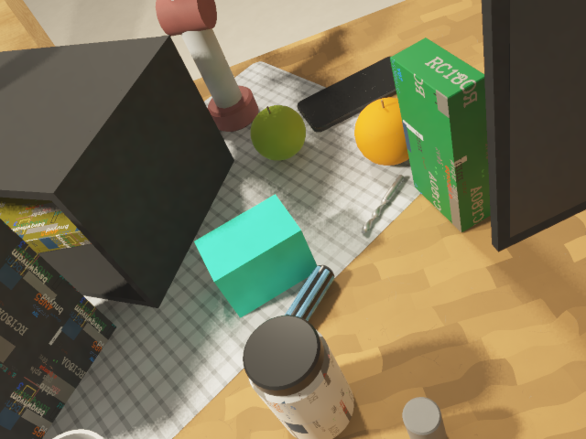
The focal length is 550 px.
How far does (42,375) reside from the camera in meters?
0.54

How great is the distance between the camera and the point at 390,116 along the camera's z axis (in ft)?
1.97

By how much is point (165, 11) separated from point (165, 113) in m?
0.15

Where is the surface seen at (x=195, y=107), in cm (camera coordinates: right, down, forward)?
(-11.7, -13.5, 65.5)

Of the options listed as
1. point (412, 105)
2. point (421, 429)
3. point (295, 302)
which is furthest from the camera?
point (295, 302)

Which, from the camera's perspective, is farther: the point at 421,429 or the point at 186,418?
the point at 186,418

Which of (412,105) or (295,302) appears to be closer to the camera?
(412,105)

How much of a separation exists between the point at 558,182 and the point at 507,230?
44mm

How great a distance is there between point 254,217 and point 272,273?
62 mm

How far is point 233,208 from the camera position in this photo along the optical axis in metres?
0.68

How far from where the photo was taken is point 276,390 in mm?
388

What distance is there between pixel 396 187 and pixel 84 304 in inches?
14.17

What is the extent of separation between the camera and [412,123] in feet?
1.73

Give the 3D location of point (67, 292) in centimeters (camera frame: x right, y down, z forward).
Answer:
(-22.7, 7.3, 54.9)

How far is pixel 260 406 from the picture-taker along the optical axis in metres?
0.51

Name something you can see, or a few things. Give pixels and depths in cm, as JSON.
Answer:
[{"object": "jar", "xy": [298, 378], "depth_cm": 38.7}, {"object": "screwdriver", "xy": [311, 293], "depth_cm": 54.2}, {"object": "box", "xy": [445, 130], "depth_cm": 46.8}, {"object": "block", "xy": [256, 255], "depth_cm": 52.9}]

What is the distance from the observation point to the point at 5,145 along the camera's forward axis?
0.55 m

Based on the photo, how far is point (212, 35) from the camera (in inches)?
27.59
